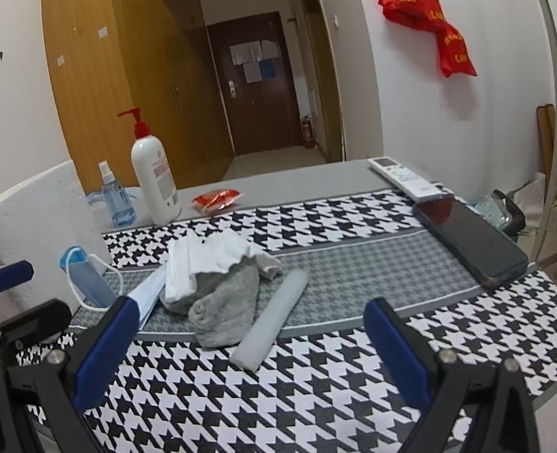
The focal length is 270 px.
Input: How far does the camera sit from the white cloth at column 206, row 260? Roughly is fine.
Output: 24 centimetres
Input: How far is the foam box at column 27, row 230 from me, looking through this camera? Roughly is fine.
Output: 18 centimetres
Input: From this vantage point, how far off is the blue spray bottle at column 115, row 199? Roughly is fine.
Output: 42 centimetres
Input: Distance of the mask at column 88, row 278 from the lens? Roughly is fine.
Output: 17 centimetres
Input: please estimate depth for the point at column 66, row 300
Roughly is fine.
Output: 23 centimetres
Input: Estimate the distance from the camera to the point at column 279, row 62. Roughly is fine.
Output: 323 centimetres
